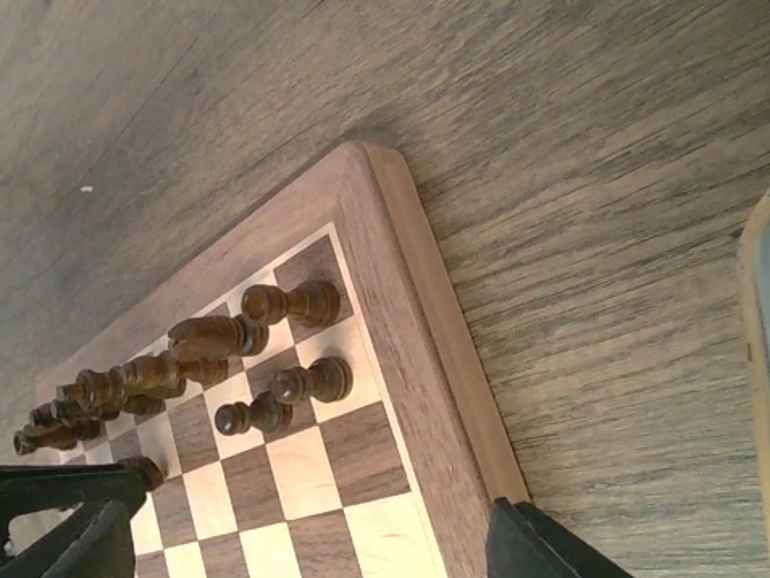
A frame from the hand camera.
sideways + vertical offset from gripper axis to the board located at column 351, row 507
Right: 1.5 cm, down: 7.8 cm.
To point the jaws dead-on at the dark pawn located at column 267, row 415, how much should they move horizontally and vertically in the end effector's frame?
Left: 1.5 cm, down: 5.8 cm.
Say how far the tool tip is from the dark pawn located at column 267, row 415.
13.3 cm.
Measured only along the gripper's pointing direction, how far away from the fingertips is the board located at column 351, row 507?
9.4 cm.
